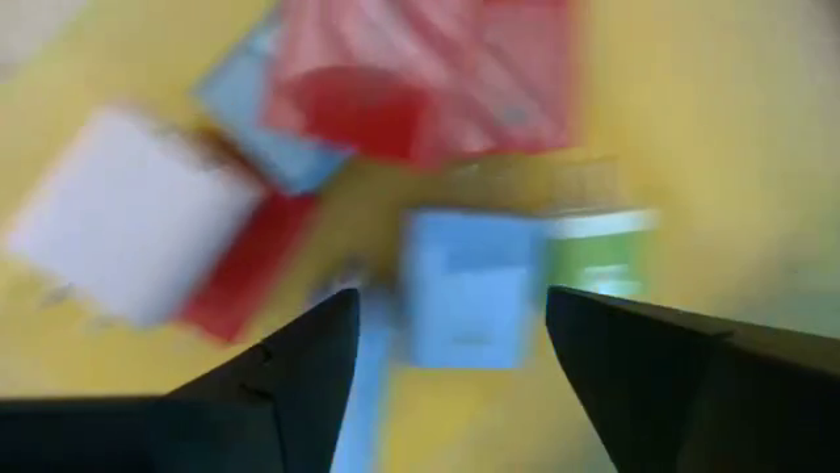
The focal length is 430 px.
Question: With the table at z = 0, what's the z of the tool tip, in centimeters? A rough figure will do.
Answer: ~6 cm

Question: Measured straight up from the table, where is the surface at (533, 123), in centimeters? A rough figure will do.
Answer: ~3 cm

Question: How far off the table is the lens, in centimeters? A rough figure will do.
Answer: ~16 cm

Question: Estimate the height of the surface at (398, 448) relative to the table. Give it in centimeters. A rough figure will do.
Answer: ~0 cm

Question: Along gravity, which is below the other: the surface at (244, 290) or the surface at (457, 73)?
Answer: the surface at (244, 290)

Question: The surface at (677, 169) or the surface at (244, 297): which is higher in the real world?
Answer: the surface at (244, 297)

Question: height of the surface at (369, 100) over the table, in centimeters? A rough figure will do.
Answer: ~6 cm

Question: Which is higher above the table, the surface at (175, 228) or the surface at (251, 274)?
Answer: the surface at (175, 228)

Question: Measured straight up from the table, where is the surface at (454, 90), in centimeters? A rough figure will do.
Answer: ~6 cm

